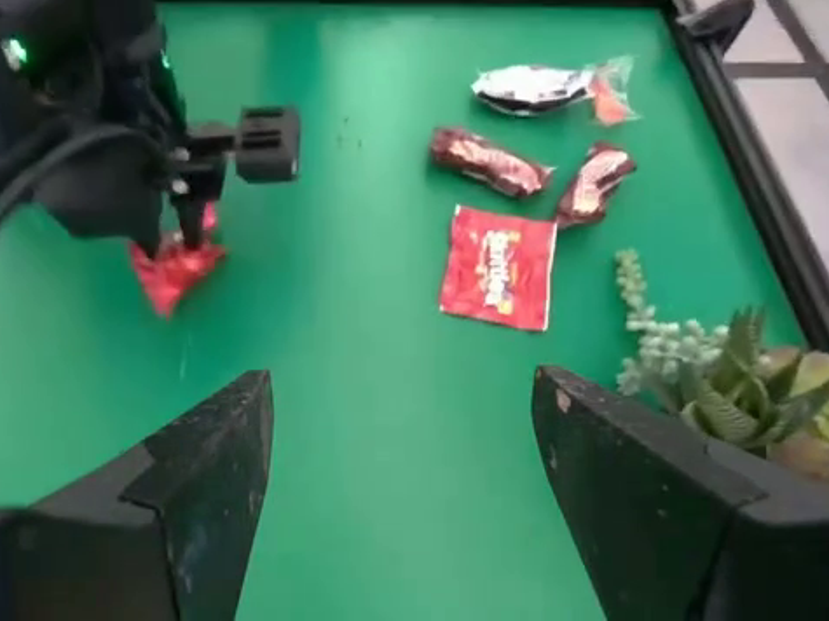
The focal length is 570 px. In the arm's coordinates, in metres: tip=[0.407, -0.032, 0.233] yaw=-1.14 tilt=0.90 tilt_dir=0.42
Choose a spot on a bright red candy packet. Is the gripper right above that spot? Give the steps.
Bright red candy packet: at (505, 245)
Going straight down, the gripper lands at: (353, 563)
Error right in the image ≈ 0.106 m
Error up in the image ≈ 0.204 m
Image right, in the arm's axes = (cos(yaw), sin(yaw)) = (cos(-1.14), sin(-1.14)) = (0.418, -0.909)
Image up, in the arm's axes = (-sin(yaw), cos(yaw)) = (0.909, 0.418)
Move = error right * image right + error up * image up = 0.106 * (0.418, -0.909) + 0.204 * (0.909, 0.418) = (0.230, -0.011) m
Goal = tip + move = (0.407, -0.032) + (0.230, -0.011) = (0.637, -0.043) m
Length of the move = sqrt(0.230^2 + (-0.011)^2) = 0.230 m
Lined up (within 0.02 m)? 0.230 >= 0.02, so no
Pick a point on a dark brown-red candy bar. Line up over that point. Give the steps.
Dark brown-red candy bar: at (461, 150)
Going straight down, the gripper lands at: (353, 563)
Error right in the image ≈ 0.080 m
Error up in the image ≈ 0.280 m
Image right, in the arm's axes = (cos(yaw), sin(yaw)) = (cos(-1.14), sin(-1.14)) = (0.418, -0.909)
Image up, in the arm's axes = (-sin(yaw), cos(yaw)) = (0.909, 0.418)
Move = error right * image right + error up * image up = 0.080 * (0.418, -0.909) + 0.280 * (0.909, 0.418) = (0.288, 0.044) m
Goal = tip + move = (0.407, -0.032) + (0.288, 0.044) = (0.695, 0.012) m
Length of the move = sqrt(0.288^2 + 0.044^2) = 0.291 m
Already lined up (within 0.02 m)? 0.291 >= 0.02, so no
